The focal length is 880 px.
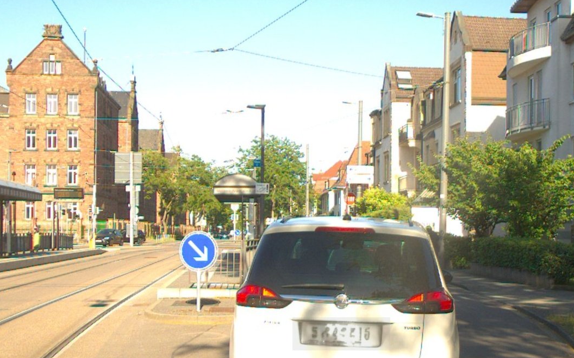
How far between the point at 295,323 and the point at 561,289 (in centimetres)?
1808

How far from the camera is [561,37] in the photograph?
3477 centimetres

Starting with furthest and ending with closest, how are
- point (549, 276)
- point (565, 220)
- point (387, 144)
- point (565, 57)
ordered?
point (387, 144) > point (565, 57) > point (565, 220) > point (549, 276)

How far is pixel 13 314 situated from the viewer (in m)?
15.7

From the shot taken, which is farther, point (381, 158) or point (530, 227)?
point (381, 158)

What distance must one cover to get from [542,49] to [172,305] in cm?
2454

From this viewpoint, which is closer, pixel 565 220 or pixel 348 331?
pixel 348 331

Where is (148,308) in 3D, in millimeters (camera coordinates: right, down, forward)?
(-2649, 2365, 16691)

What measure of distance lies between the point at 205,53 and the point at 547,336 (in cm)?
1126

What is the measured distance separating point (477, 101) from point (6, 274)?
97.8 feet

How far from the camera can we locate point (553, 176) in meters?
30.6

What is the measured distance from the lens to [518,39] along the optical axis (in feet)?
124

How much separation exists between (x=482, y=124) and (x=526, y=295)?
2979 cm

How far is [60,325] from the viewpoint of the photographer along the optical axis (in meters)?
14.1

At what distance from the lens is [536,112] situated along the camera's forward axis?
37.2 meters

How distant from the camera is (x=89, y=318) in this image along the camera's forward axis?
49.7 feet

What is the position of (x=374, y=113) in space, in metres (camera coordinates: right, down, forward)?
(7.52, -5.34, 75.82)

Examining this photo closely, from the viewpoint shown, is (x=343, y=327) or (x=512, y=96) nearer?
(x=343, y=327)

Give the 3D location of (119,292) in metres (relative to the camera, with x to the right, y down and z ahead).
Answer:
(-4.06, 2.63, 21.31)

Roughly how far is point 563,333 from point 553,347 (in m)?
1.94

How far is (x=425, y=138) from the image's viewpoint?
6100cm

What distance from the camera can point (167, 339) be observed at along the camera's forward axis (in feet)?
40.0

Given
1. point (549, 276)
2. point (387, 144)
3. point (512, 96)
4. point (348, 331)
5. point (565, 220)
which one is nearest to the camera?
point (348, 331)
